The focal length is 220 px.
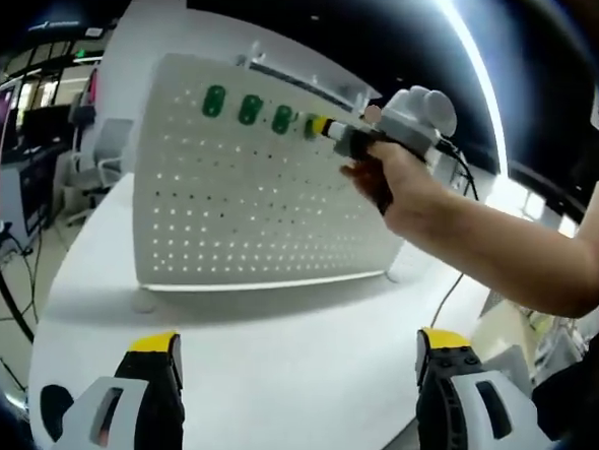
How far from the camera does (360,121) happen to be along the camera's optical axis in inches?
14.17

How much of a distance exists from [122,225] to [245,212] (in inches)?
15.58

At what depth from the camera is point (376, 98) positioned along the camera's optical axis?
2983 mm

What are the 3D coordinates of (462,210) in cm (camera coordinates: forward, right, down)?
(14.6, 13.9, -1.4)

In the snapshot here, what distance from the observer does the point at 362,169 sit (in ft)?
0.834

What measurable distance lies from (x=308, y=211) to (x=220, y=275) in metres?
0.199

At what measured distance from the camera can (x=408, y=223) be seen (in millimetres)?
185

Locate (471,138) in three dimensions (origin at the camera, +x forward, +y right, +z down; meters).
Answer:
(3.184, 3.602, -1.852)

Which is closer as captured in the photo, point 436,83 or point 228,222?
point 228,222

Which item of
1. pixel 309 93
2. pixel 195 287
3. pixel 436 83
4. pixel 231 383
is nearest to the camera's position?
pixel 231 383

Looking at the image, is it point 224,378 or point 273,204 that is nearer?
point 224,378

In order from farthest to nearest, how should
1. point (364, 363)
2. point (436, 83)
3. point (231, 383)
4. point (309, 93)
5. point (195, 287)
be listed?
point (436, 83) > point (195, 287) > point (364, 363) > point (309, 93) > point (231, 383)

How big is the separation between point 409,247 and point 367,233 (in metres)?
0.723

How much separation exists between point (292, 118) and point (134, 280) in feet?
1.291

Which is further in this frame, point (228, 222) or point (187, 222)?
point (228, 222)

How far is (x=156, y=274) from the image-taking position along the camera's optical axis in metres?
0.300

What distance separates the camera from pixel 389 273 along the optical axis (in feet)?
2.238

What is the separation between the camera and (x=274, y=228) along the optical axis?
1.240 feet

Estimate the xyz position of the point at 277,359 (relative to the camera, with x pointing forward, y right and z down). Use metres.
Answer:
(0.281, -0.033, 0.202)

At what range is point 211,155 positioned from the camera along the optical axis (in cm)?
26.9

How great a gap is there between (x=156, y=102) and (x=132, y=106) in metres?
2.413

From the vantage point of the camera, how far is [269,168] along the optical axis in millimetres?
321

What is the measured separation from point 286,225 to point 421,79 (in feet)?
11.503
